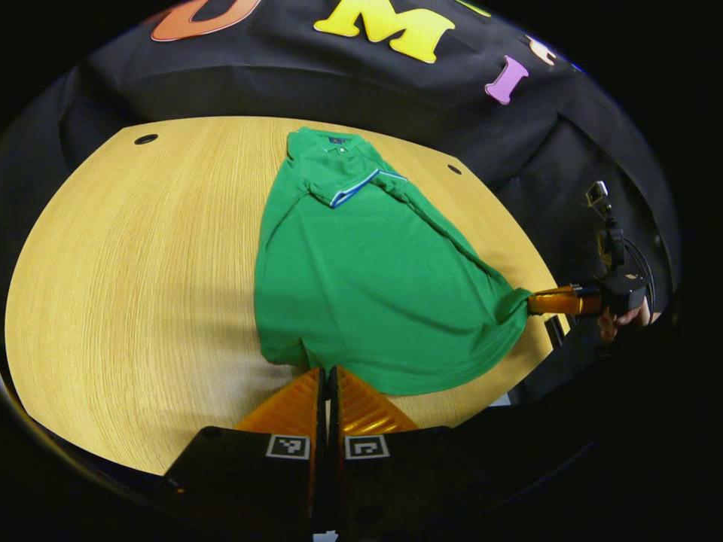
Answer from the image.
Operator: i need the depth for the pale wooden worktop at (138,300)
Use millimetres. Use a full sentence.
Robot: The pale wooden worktop at (138,300) is at a depth of 137 mm.
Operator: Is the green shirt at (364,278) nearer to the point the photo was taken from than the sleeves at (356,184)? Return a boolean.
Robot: True
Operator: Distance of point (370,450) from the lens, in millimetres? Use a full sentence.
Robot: The depth of point (370,450) is 59 mm.
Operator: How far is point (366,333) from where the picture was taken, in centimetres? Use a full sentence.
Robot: The camera sees point (366,333) at a depth of 21.0 cm.
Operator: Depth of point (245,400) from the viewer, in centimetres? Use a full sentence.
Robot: Relative to the camera, point (245,400) sits at a depth of 13.7 cm.
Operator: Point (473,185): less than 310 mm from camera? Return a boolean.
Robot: False
